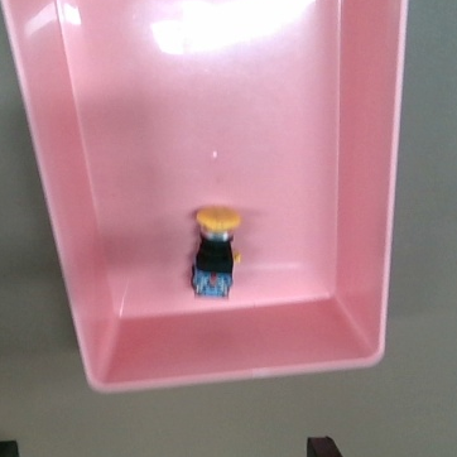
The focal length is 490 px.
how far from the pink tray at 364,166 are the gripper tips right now 29.1 cm.
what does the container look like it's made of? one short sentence It looks like smooth, shiny plastic.
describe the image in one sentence A small toy figure with a yellow hat-like top, a black middle and a blue patterned lower part lies in a pink tray on a grey surface.
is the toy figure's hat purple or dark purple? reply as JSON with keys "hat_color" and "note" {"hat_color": "yellow", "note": "The hat is neither purple nor dark purple; it is yellow-orange."}
